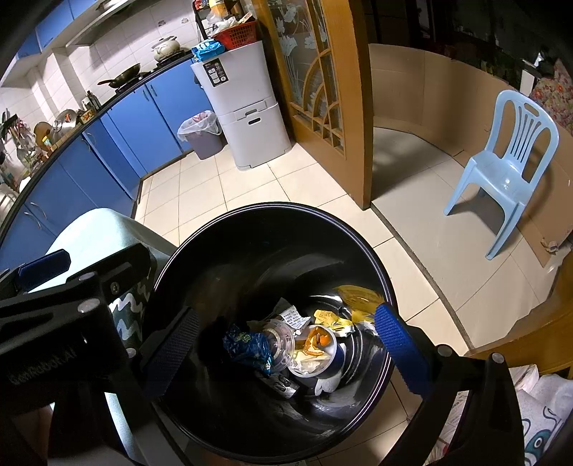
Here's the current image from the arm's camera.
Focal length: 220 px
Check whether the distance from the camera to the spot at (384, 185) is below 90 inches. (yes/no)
Yes.
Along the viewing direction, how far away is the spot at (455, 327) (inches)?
20.8 inches.
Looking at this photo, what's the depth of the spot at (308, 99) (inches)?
32.8 inches.
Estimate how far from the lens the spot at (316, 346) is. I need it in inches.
11.7 inches.
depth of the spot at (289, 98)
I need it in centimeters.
99.5 centimeters.
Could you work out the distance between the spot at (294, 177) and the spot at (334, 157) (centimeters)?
26.9 centimeters.
